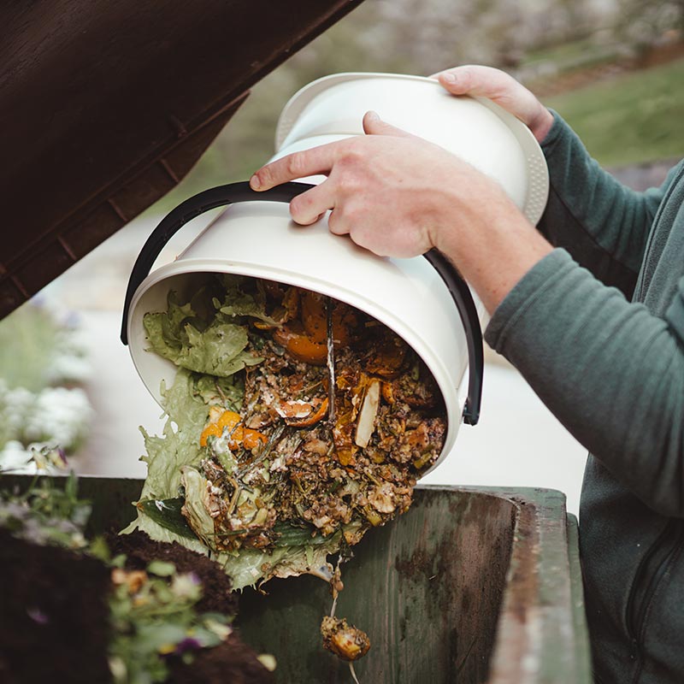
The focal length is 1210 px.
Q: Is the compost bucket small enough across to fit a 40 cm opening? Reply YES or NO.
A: YES.
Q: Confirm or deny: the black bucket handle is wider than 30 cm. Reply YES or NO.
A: NO.
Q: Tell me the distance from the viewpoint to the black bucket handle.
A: 85.7 cm.
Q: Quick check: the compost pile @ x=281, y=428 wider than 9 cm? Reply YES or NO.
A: YES.
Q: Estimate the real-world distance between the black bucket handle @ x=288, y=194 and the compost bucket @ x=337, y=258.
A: 6.2 cm.
